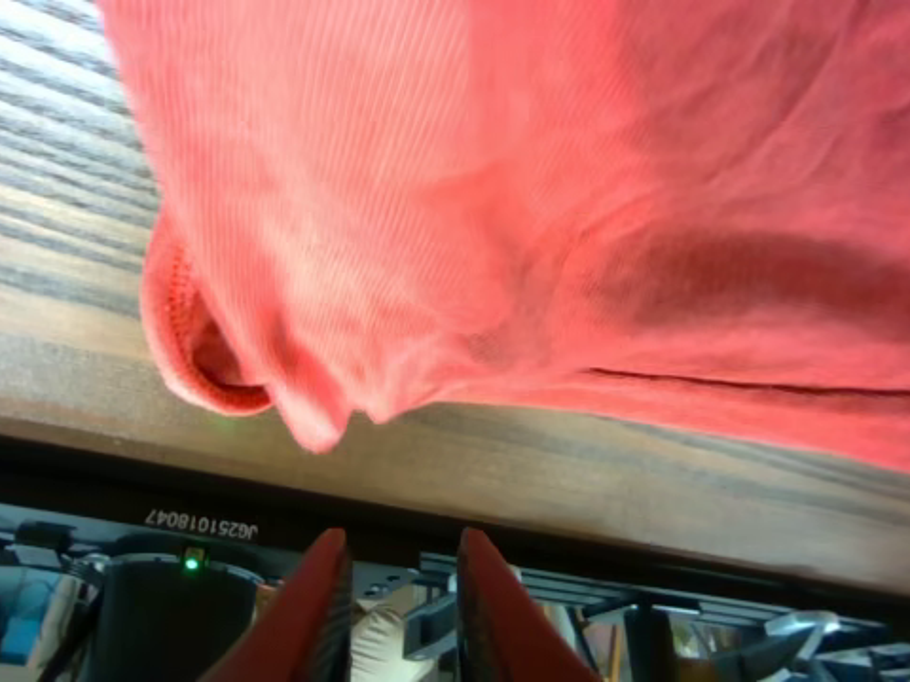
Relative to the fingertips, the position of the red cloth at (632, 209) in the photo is higher.
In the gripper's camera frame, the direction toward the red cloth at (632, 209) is up.
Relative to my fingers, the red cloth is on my right.
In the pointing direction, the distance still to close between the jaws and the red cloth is 2.2 inches.
